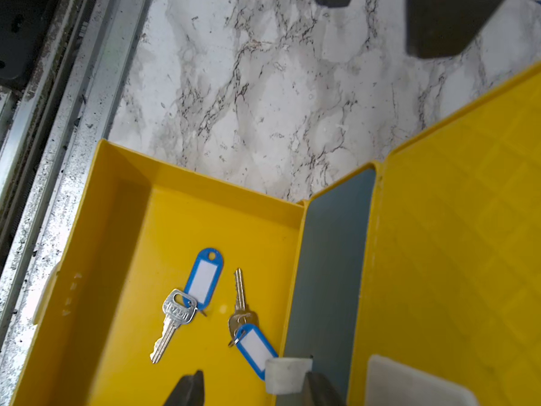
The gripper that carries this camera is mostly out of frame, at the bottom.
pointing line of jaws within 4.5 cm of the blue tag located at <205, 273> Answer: no
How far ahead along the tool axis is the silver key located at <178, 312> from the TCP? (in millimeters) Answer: 122 mm
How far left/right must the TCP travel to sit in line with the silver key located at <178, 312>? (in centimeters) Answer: 5.5 cm left
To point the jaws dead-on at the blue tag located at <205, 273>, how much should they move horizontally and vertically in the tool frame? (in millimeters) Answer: 35 mm left; 59 mm down
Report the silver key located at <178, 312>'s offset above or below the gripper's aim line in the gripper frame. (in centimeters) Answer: 7.9 cm down
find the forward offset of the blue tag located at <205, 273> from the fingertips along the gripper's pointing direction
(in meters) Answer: 0.143 m
